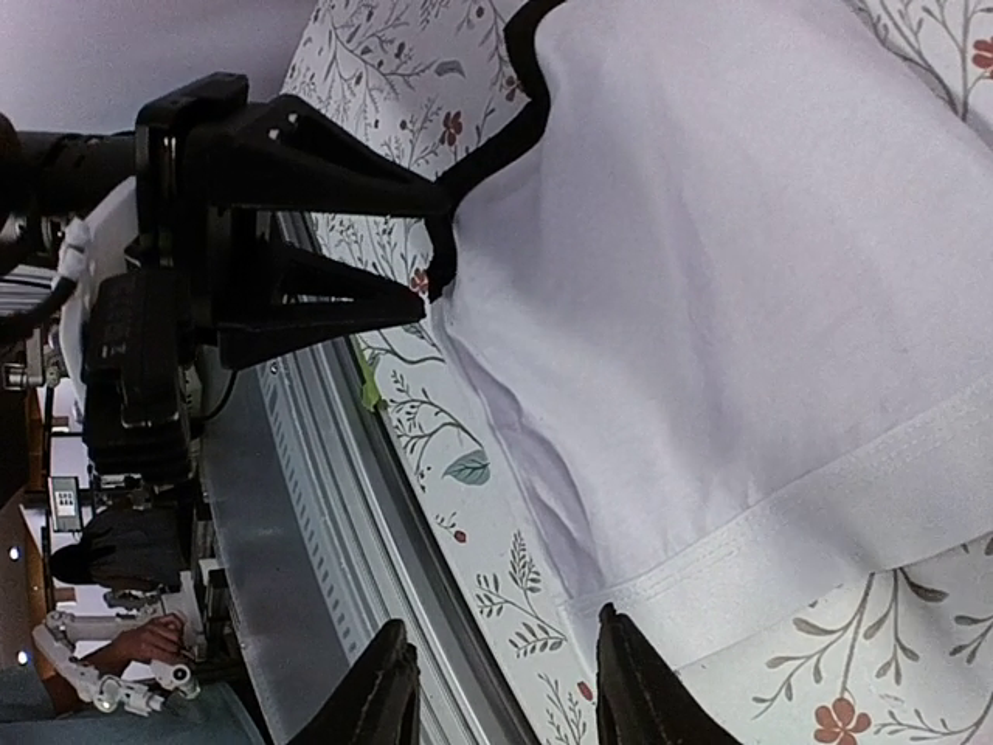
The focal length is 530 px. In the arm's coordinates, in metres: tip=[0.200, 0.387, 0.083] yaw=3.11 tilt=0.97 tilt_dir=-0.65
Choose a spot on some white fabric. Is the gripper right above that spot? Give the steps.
White fabric: at (716, 317)
Where the gripper would land: (697, 554)
Gap right in the image ≈ 0.009 m
Gap up in the image ≈ 0.067 m
Image right, in the arm's axes = (cos(yaw), sin(yaw)) = (cos(3.11), sin(3.11)) = (-1.000, 0.032)
Image up, in the arm's axes = (-sin(yaw), cos(yaw)) = (-0.032, -1.000)
Move = gap right × image right + gap up × image up = 0.009 × (-1.000, 0.032) + 0.067 × (-0.032, -1.000) = (-0.011, -0.067) m
Goal = tip + move = (0.200, 0.387) + (-0.011, -0.067) = (0.189, 0.320) m
Length of the move = √((-0.011)² + (-0.067)²) = 0.068 m
Lined up (within 0.02 m)? 0.068 ≥ 0.02, so no
